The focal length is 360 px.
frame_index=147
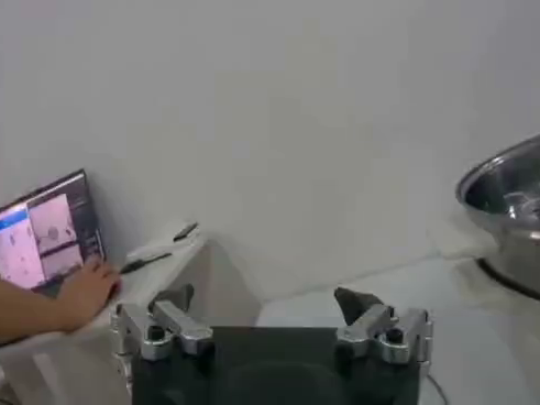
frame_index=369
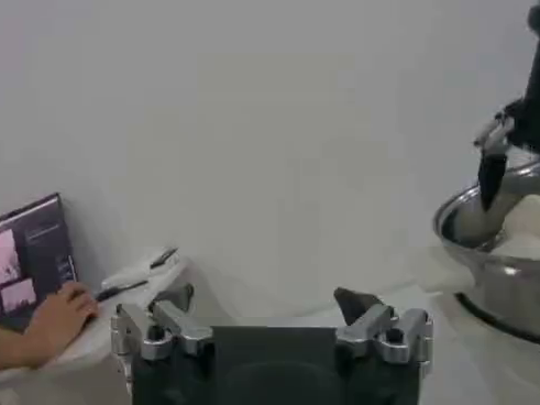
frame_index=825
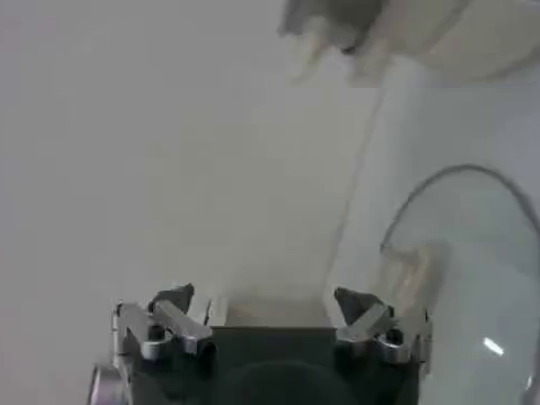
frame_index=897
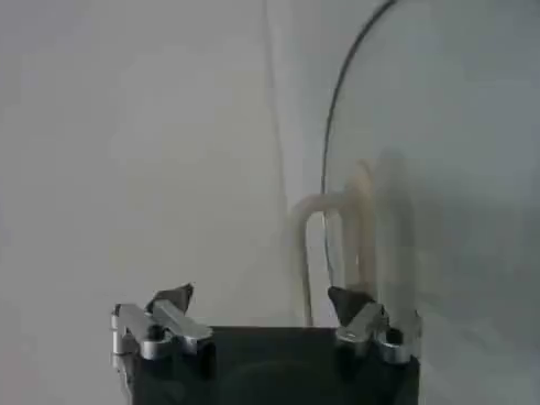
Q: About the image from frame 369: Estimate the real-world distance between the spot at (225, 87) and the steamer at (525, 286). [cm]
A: 59.0 cm
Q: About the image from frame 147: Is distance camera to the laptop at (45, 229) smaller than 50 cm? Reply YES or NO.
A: NO
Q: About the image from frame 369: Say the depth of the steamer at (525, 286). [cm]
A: 27.4 cm
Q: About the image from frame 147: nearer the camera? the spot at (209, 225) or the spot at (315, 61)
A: The spot at (315, 61)
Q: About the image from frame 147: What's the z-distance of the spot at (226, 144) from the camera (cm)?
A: 76.2 cm
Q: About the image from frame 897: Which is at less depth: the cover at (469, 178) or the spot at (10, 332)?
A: The cover at (469, 178)
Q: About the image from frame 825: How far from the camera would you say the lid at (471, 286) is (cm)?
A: 34.5 cm
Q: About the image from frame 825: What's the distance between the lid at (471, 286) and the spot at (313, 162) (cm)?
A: 43.0 cm
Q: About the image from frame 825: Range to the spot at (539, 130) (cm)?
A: 30.1 cm
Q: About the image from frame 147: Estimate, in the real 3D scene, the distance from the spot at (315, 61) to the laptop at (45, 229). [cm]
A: 72.4 cm
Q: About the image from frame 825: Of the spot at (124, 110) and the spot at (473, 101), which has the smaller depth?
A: The spot at (473, 101)
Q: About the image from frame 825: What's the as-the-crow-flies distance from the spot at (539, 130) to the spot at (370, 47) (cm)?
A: 15.1 cm
